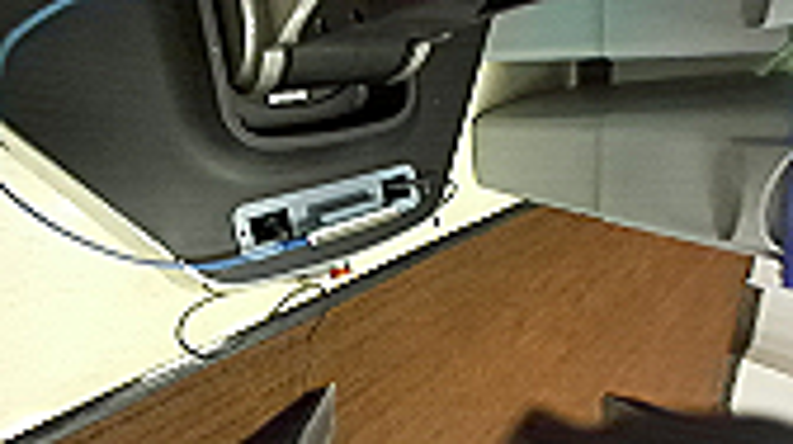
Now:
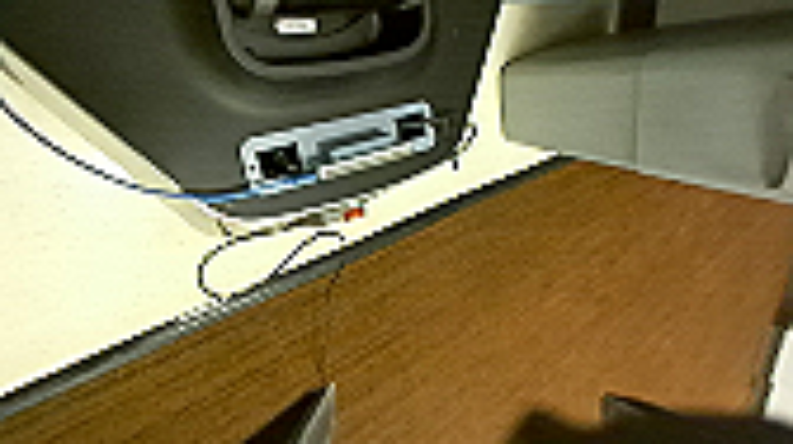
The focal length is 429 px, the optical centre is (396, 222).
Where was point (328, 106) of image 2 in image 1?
[317, 172]
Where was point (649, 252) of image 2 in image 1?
[613, 288]
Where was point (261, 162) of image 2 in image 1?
[252, 227]
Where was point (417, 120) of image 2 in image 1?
[401, 182]
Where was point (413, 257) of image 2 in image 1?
[390, 301]
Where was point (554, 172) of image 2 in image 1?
[525, 215]
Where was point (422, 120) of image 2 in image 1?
[405, 181]
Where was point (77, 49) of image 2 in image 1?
[78, 126]
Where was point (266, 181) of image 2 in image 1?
[257, 247]
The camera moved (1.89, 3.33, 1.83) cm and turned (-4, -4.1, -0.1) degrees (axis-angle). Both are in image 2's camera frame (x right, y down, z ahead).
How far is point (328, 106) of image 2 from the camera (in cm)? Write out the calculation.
In image 1: (317, 172)
Lens distortion: small
With the camera's turn undone = (317, 172) rotated by (4, 4.1, 0.1) degrees = (348, 142)
Disparity in y = 142 - 106 = 36 px
Pixels from centre = 142 - 222 = -80 px
Depth = (focal length × move down - pixels from centre × move ahead) / disparity = (429 × 3.33 - (-80) × 1.83) / 36 = (1428.57 - (-146.4)) / 36 = 1574.97 / 36 = 43.7 cm
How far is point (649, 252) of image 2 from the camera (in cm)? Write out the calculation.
In image 1: (613, 288)
Lens distortion: small
With the camera's turn undone = (613, 288) rotated by (4, 4.1, 0.1) degrees = (651, 260)
Disparity in y = 260 - 252 = 8 px, too small to triangulate
Estimated depth ≈ 170.9 cm
